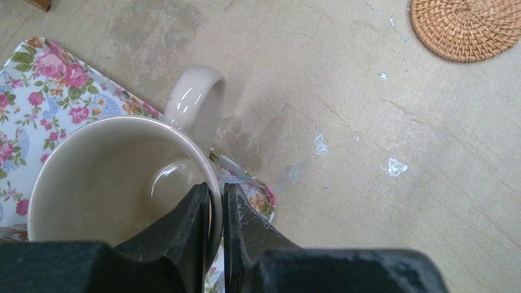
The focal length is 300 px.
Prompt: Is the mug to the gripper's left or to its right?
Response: Left.

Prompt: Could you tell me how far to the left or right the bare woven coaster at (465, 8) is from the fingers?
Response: 8.7 in to the right.

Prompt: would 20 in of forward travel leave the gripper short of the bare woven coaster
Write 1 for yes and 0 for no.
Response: 0

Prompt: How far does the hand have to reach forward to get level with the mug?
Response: 0.9 in.

